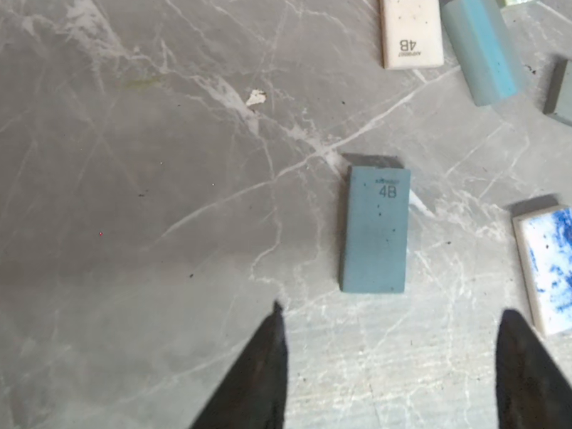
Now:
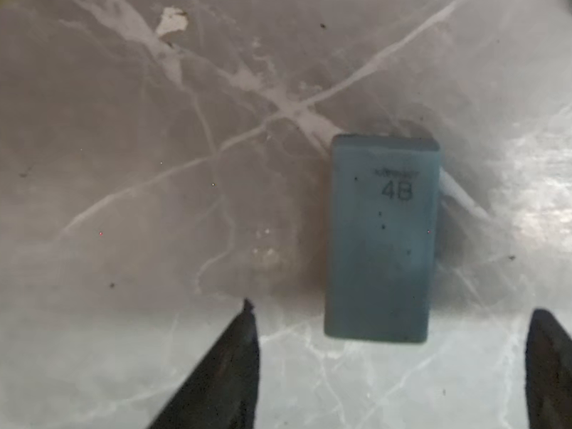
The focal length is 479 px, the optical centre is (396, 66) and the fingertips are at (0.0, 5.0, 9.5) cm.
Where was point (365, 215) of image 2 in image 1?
[369, 207]
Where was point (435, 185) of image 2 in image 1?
[408, 191]
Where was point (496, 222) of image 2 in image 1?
[439, 220]
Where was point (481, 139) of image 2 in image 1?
[429, 169]
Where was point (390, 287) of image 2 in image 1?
[383, 254]
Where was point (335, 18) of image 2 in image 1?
[350, 99]
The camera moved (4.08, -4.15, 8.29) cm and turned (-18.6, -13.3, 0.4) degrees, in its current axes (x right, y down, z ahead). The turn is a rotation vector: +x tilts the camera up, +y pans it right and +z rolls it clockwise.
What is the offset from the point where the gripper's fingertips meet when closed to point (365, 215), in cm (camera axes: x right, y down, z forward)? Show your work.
Match in image 1: (369, 207)
Lens distortion: small
Corrected for the turn = (369, 207) rotated by (18.6, 13.3, -0.4) degrees = (481, 48)
Shift in y = 48 - 215 = -167 px
Pixels from centre = 48 - 66 = -18 px
Depth = (focal length * move down - pixels from centre * move ahead) / shift = (479 * (-4.15) - (-18) * 8.29) / (-167) = (-1987.85 - (-149.22)) / (-167) = -1838.63 / (-167) = 11.0 cm
Right of the camera ~ -0.7 cm
Down from the camera ~ 3.2 cm
Offset = (right, down, depth) - fingertips = (-0.7, 3.2, 11.0) - (0.0, 5.0, 9.5) = (-0.7, -1.8, 1.5) cm
Would the fingertips close on that exact spot? no
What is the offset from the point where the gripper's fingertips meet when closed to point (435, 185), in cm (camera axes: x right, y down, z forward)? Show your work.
Match in image 1: (408, 191)
Lens distortion: small
Corrected for the turn = (408, 191) rotated by (18.6, 13.3, -0.4) degrees = (521, 33)
Shift in y = 33 - 185 = -152 px
Pixels from centre = 33 - 66 = -33 px
Depth = (focal length * move down - pixels from centre * move ahead) / shift = (479 * (-4.15) - (-33) * 8.29) / (-152) = (-1987.85 - (-273.57)) / (-152) = -1714.28 / (-152) = 11.3 cm
Right of the camera ~ 0.9 cm
Down from the camera ~ 2.6 cm
Offset = (right, down, depth) - fingertips = (0.9, 2.6, 11.3) - (0.0, 5.0, 9.5) = (0.9, -2.4, 1.8) cm
Would the fingertips close on that exact spot? no
